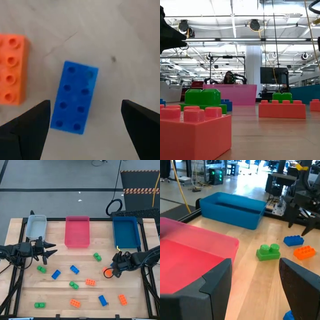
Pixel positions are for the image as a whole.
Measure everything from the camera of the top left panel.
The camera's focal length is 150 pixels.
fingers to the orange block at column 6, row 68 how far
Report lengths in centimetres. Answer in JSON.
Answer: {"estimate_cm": 7.3}
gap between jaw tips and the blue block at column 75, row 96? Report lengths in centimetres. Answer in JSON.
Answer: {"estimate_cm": 1.6}
